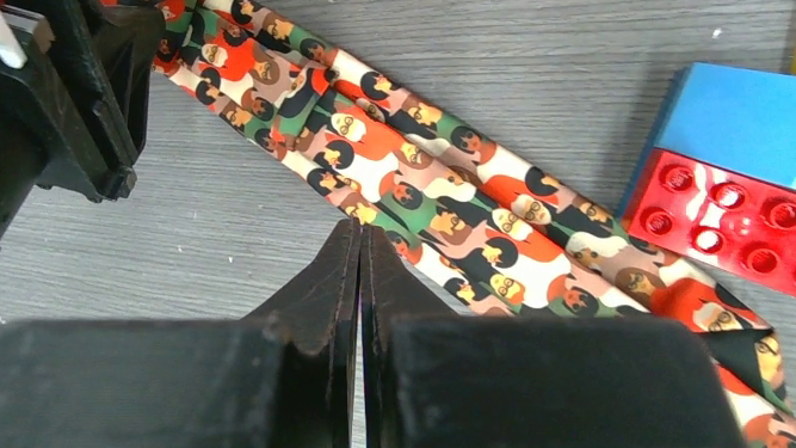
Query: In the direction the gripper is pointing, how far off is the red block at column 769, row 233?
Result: About 0.010 meters
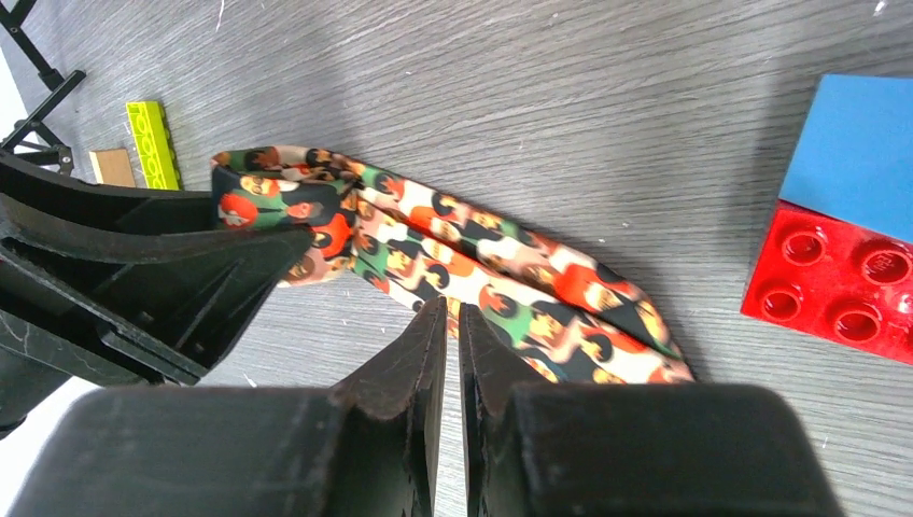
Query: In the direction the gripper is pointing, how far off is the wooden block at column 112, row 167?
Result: About 0.235 meters
